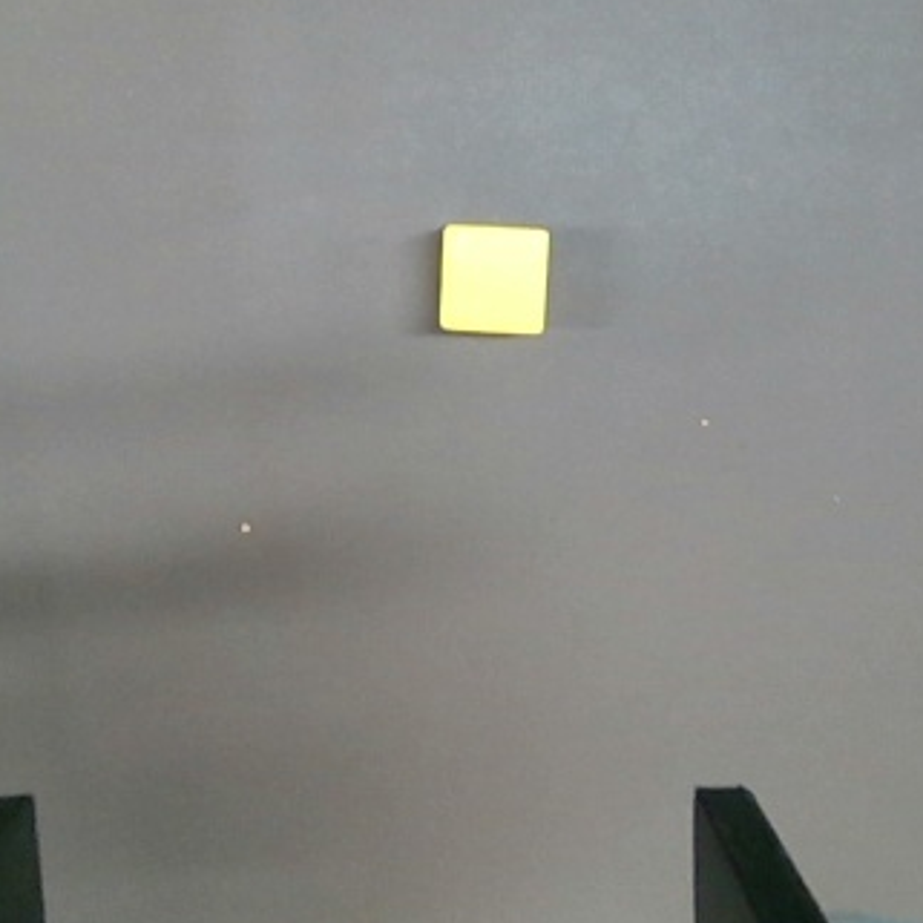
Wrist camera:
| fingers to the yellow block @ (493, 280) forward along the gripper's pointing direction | 37.0 centimeters. |
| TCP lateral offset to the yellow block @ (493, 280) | 3.9 centimeters to the right. |
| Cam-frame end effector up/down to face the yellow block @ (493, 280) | Up. |
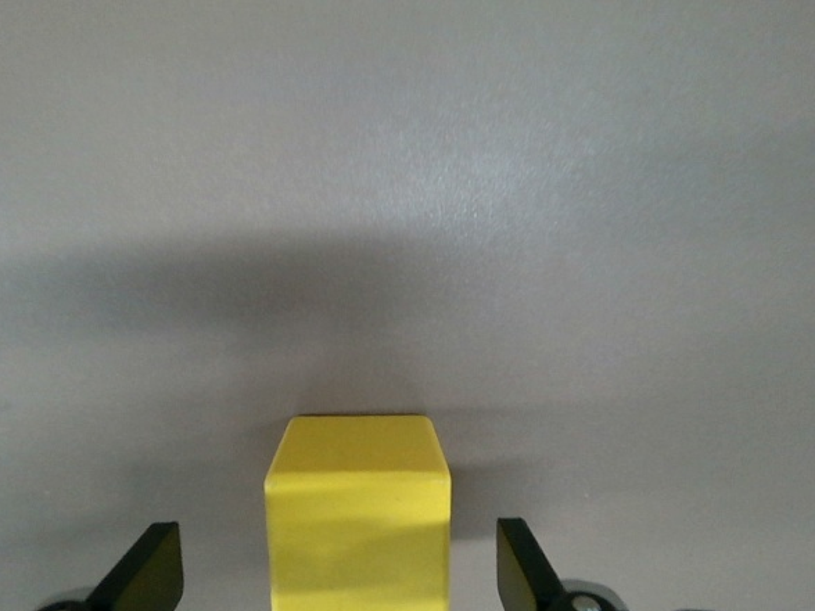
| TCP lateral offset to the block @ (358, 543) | 0.6 centimeters to the right. |
